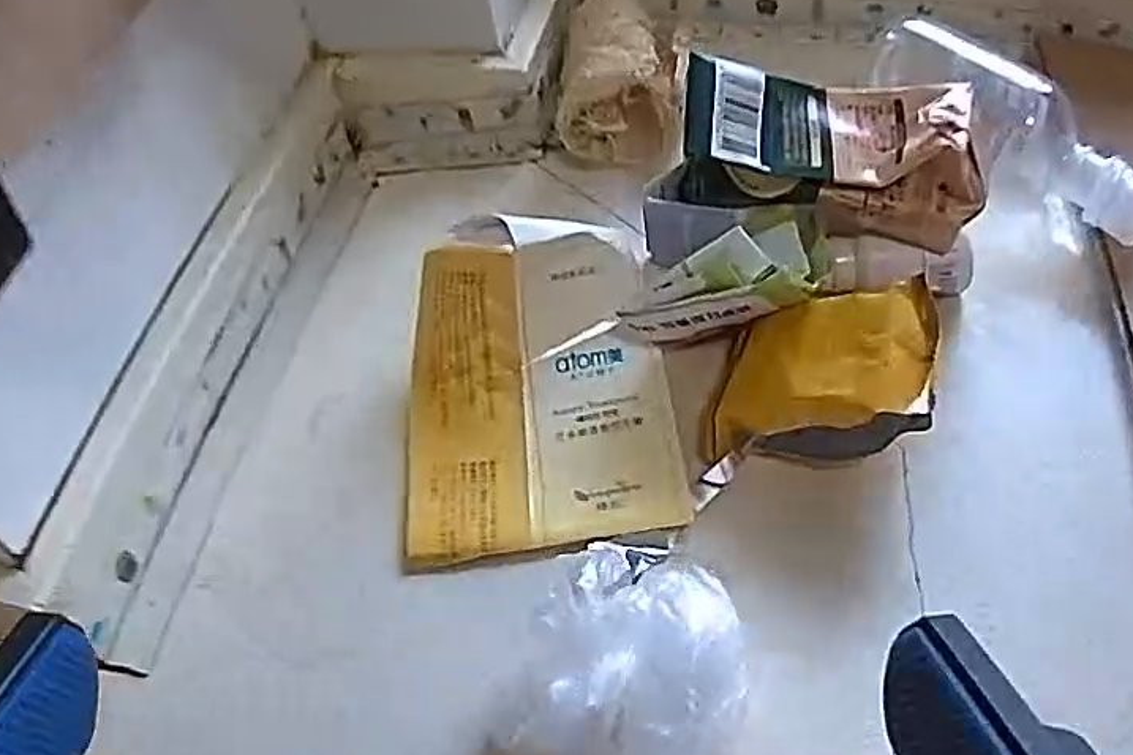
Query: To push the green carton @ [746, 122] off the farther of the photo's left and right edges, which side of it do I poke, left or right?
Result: right
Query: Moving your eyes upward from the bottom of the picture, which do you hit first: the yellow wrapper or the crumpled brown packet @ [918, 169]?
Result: the yellow wrapper
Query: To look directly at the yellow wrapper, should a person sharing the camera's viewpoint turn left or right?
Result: right
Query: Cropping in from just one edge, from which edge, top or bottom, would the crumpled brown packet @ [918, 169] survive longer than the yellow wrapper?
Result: bottom
